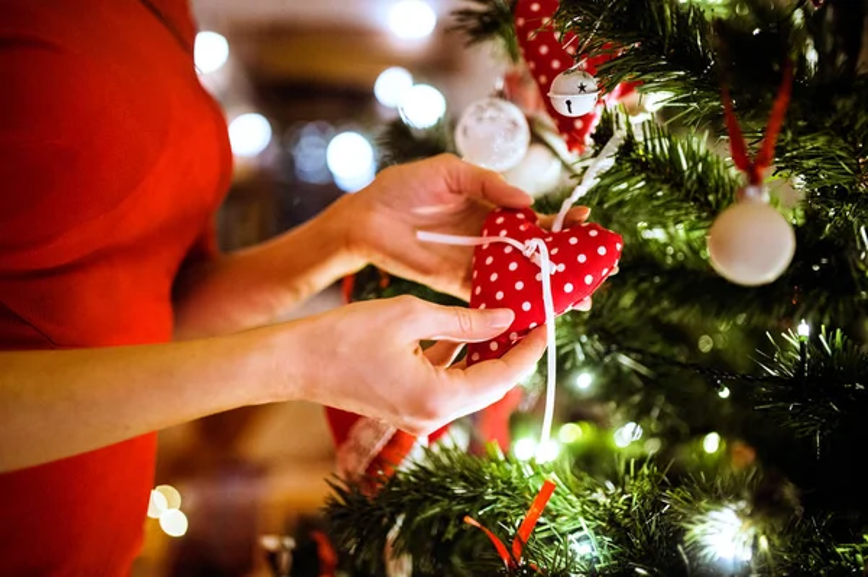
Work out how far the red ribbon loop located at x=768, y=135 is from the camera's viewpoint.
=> about 611 mm
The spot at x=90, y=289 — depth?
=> about 773 mm
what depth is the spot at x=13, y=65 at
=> about 716 mm
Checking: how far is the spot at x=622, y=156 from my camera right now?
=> about 766 mm
